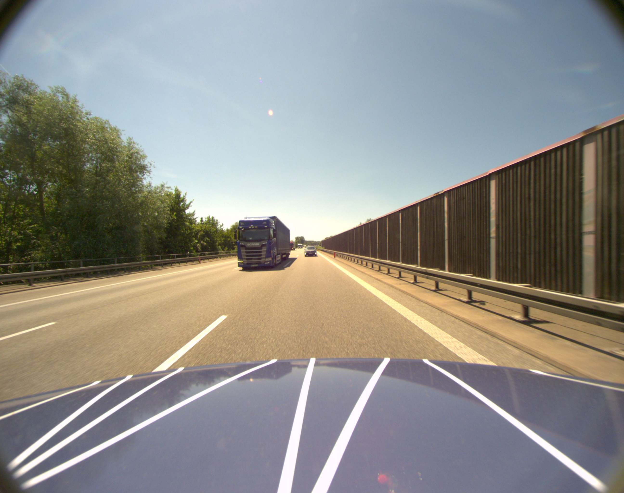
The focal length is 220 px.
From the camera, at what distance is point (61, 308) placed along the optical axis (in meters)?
6.78

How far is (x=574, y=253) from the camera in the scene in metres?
4.08

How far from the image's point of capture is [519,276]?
5.10 m

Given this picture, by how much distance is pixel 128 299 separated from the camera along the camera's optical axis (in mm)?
7798

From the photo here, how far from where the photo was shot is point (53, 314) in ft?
20.5

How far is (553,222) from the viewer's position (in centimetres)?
440

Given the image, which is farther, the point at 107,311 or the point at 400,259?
the point at 400,259

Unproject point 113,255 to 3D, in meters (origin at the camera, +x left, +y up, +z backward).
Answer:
(16.74, -0.52, -18.40)

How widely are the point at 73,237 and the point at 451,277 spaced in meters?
24.5

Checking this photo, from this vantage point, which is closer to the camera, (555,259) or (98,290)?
(555,259)

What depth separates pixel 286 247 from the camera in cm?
2542

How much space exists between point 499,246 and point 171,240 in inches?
1203

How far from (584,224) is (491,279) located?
2379 millimetres

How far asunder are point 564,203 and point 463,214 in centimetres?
280

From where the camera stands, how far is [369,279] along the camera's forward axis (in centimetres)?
1024

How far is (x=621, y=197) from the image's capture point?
3440 mm

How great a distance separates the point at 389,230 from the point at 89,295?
14824 mm

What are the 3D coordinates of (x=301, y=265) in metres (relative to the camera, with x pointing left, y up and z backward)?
(1.00, -1.39, -17.99)

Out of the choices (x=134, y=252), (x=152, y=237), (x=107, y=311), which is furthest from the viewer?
(x=152, y=237)

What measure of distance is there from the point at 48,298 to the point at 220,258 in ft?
83.4

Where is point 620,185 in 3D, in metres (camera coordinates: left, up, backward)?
(-4.81, 0.98, -3.43)

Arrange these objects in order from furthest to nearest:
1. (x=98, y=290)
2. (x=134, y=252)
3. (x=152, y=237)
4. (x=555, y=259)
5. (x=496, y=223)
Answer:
(x=152, y=237), (x=134, y=252), (x=98, y=290), (x=496, y=223), (x=555, y=259)
